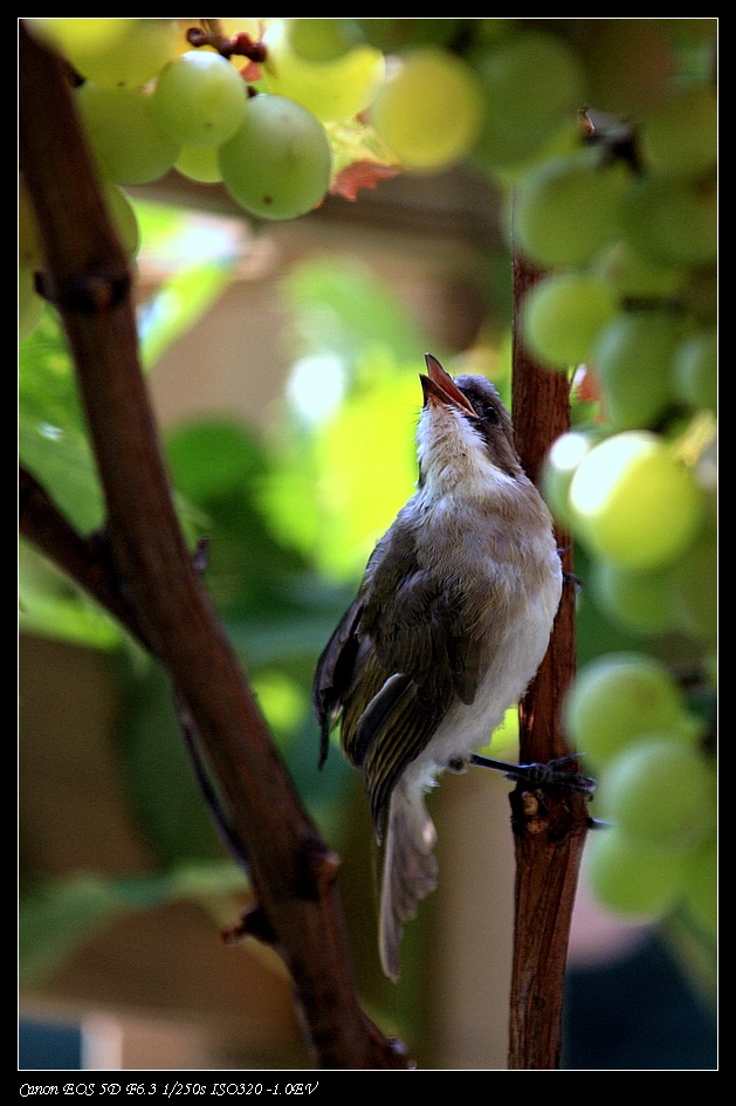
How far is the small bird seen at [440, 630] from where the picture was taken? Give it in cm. 43.0
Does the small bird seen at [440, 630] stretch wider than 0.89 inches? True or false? True
